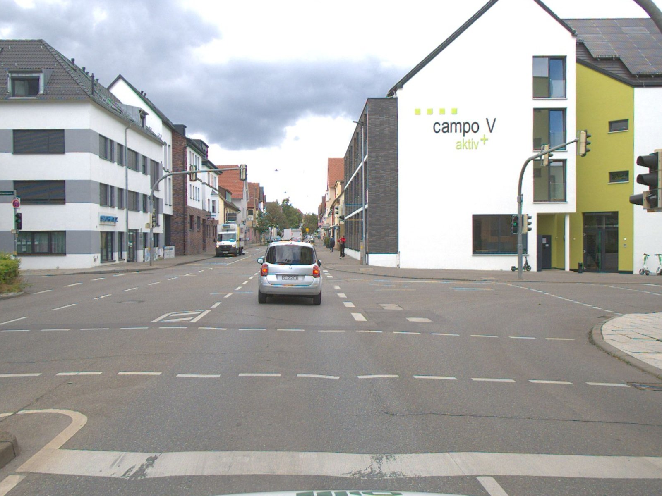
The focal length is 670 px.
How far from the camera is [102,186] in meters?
40.2

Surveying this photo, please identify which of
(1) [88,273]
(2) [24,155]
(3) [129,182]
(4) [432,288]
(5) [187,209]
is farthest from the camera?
(5) [187,209]

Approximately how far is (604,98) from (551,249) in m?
9.27

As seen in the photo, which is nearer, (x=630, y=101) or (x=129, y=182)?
(x=630, y=101)

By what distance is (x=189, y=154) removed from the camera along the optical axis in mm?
61889

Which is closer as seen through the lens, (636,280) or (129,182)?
(636,280)

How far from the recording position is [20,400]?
22.0ft

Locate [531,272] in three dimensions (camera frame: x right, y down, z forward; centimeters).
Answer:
(1081, 124, 3643)

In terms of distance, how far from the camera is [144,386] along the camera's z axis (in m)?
7.31

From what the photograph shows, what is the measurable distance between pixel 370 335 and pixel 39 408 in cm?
618

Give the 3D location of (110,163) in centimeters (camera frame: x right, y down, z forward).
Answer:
(-1379, -505, 4137)

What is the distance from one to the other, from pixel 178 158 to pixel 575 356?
54148 mm

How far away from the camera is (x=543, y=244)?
131ft

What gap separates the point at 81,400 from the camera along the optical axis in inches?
261

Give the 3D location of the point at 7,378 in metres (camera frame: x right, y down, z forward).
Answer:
(-3.80, 1.47, 7.78)

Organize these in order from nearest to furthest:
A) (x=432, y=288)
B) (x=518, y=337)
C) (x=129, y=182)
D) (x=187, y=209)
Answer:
(x=518, y=337) < (x=432, y=288) < (x=129, y=182) < (x=187, y=209)

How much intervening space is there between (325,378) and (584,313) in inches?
437

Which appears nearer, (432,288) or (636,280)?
(432,288)

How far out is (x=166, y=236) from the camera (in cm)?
6036

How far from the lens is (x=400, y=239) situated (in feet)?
129

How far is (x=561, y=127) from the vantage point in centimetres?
4057

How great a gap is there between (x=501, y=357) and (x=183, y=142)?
178ft

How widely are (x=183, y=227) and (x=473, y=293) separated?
42.8 m
